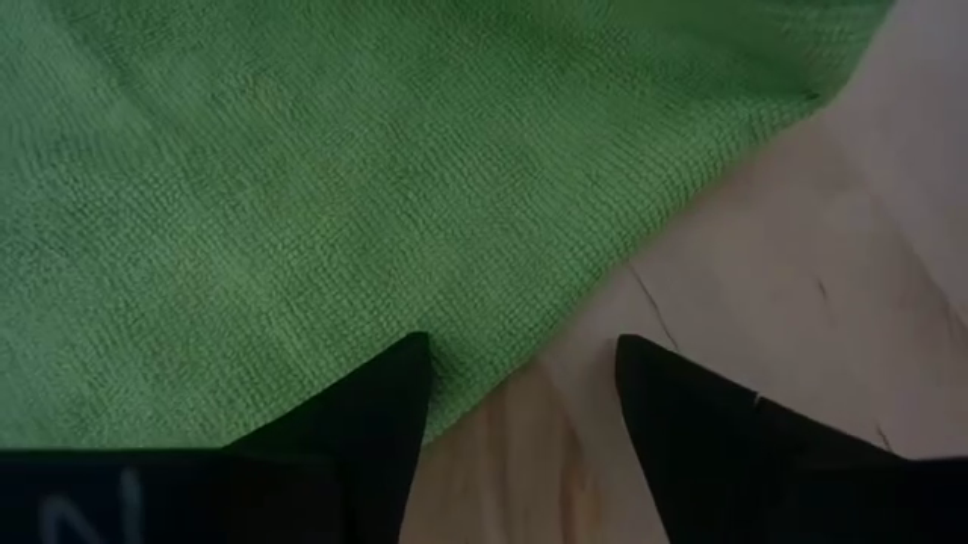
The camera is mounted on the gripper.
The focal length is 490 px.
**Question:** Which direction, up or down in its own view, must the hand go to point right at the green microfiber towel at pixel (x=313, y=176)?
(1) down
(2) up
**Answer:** 2

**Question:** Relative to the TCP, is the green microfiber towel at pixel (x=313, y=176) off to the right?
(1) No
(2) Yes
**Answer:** 1

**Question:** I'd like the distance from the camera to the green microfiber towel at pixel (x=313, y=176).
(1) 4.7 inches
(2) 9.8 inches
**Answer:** 1

